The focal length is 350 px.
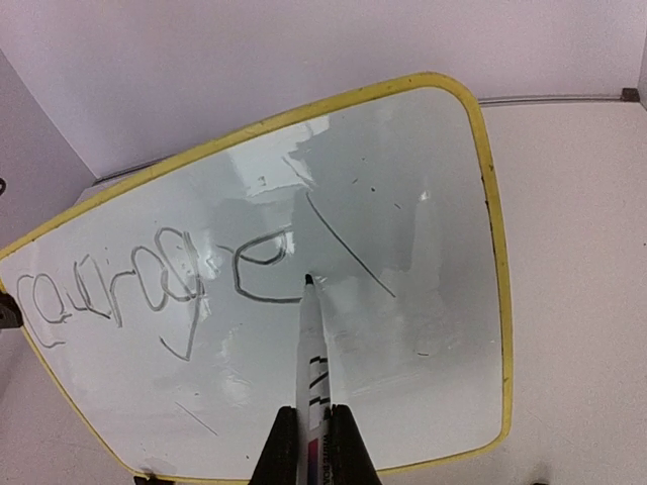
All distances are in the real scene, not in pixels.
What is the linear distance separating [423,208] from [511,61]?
0.46m

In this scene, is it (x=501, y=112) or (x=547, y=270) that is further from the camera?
(x=501, y=112)

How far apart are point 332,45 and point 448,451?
1.673 ft

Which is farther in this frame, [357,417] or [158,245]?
[357,417]

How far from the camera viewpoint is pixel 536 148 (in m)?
0.34

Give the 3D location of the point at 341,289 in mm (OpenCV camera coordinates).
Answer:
(11, 19, 145)

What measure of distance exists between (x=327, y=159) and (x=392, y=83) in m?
0.04

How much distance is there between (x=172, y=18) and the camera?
1.457ft

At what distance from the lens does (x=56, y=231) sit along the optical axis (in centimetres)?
14.7

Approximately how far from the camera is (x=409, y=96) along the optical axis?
115mm

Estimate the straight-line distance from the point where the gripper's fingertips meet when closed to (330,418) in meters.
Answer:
0.01

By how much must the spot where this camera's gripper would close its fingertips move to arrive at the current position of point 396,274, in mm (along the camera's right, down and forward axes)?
(31, -38, 47)

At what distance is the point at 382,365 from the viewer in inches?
6.24

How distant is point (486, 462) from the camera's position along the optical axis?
0.18 meters

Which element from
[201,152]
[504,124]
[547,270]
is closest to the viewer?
[201,152]

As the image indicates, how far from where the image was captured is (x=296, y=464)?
71 millimetres

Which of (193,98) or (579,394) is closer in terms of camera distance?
(579,394)

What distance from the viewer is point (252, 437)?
0.19 metres

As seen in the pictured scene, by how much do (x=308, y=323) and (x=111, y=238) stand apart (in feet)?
0.33

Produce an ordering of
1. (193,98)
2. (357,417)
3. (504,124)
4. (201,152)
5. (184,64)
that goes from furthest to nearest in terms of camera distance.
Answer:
1. (193,98)
2. (184,64)
3. (504,124)
4. (357,417)
5. (201,152)

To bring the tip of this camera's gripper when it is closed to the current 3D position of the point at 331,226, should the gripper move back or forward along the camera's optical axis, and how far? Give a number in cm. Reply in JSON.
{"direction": "forward", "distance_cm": 4.1}

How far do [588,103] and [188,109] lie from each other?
665 millimetres

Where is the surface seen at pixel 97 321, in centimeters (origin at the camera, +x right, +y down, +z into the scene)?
(-12.2, 4.4, 16.6)

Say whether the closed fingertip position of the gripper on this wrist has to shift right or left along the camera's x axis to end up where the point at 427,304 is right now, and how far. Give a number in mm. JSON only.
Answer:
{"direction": "right", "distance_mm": 46}

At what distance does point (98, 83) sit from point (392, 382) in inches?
28.43

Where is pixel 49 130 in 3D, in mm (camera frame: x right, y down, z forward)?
(-637, -269, 636)

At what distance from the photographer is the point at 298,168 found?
0.420ft
